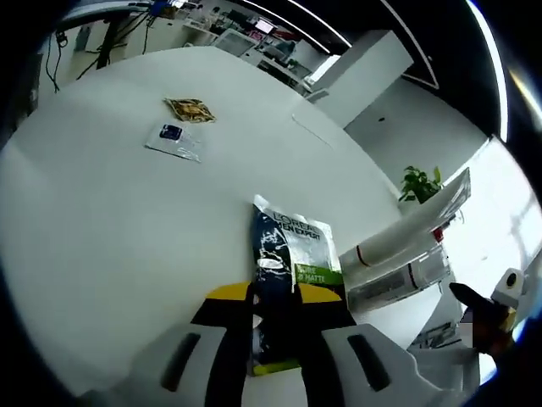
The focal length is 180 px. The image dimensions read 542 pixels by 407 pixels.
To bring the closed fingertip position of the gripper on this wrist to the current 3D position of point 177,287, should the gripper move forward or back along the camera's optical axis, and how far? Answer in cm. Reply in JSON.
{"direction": "back", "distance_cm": 3.1}

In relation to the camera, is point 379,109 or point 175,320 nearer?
point 175,320

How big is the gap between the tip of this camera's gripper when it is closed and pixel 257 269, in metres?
0.015

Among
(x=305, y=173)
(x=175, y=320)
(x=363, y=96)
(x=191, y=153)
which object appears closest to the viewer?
(x=175, y=320)

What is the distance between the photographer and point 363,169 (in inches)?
27.26

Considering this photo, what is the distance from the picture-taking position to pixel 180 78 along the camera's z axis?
0.802 ft

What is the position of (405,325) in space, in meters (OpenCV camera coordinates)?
(0.266, 0.248, 0.224)

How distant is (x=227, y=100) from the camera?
11.41 inches

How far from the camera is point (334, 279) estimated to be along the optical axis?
0.176m

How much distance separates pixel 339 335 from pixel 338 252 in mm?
174

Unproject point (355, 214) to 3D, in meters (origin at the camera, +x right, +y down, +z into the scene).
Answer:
(0.160, 0.022, 0.330)

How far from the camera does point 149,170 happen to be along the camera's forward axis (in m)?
0.124

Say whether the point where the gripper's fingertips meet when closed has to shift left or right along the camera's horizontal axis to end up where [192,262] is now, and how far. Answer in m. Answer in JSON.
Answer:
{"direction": "left", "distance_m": 0.054}

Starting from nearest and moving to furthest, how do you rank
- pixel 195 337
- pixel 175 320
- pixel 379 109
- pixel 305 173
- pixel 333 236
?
pixel 195 337
pixel 175 320
pixel 333 236
pixel 305 173
pixel 379 109

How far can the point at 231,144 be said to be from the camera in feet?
0.705

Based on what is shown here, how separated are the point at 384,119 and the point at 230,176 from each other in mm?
3687

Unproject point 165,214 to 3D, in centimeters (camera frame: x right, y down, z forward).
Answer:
(-8.1, 0.8, 11.6)

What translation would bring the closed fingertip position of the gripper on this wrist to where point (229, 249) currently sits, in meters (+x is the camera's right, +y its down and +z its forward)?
(-0.033, -0.014, 0.009)

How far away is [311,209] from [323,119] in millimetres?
753

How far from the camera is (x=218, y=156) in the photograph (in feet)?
0.612

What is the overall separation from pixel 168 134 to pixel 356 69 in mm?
3043

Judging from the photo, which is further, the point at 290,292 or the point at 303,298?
the point at 290,292

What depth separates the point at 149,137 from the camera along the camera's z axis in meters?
0.140

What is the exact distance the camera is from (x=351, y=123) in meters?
3.304

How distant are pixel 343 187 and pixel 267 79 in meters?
0.630

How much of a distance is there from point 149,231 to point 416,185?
3.732 feet
